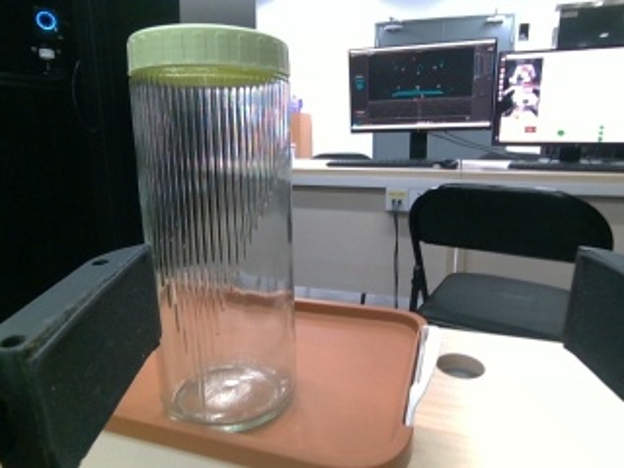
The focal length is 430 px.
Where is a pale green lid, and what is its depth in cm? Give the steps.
Location: (174, 43)
Endpoints: (127, 49), (285, 49)
Apparent span = 285 - 127 = 158 px
Real span ≈ 7.0 cm
Depth = focal length · real span / apparent span = 430 · 7.0 / 158 = 19.1 cm
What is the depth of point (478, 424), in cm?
35.9
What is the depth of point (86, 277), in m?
0.076
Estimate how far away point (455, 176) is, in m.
1.457
